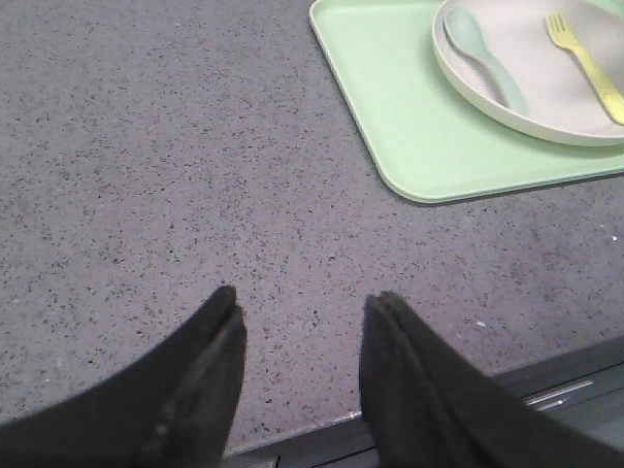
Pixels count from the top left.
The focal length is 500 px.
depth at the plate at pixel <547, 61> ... 48.3 centimeters
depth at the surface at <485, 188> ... 37.0 centimeters
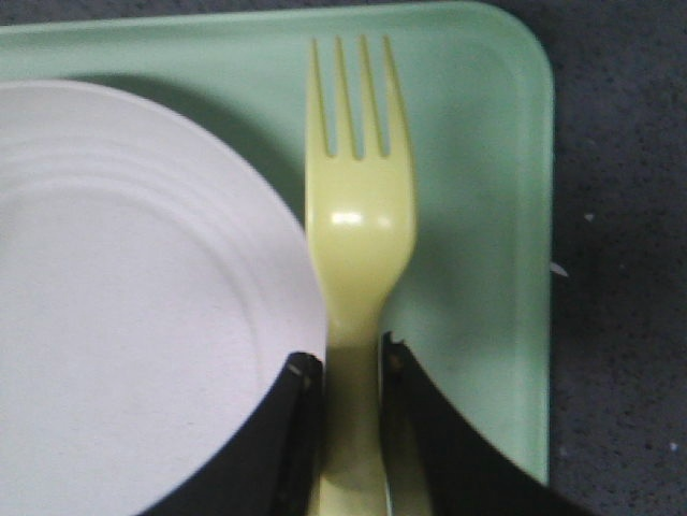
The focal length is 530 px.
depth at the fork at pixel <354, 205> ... 11.4 centimeters
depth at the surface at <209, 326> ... 20.2 centimeters
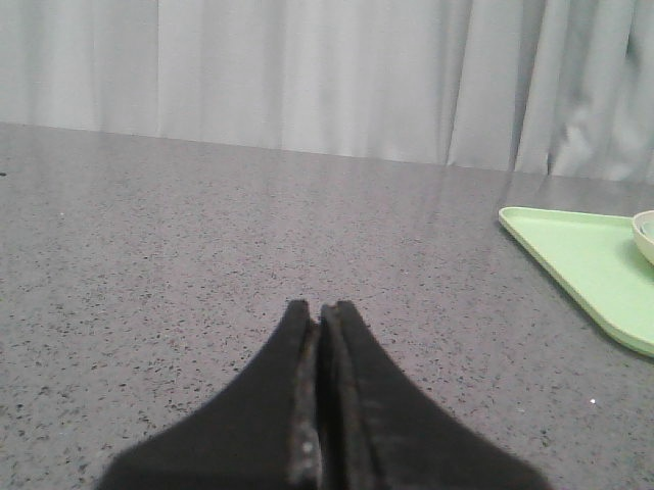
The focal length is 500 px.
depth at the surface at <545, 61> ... 73.0 centimeters
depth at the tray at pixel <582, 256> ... 45.8 centimeters
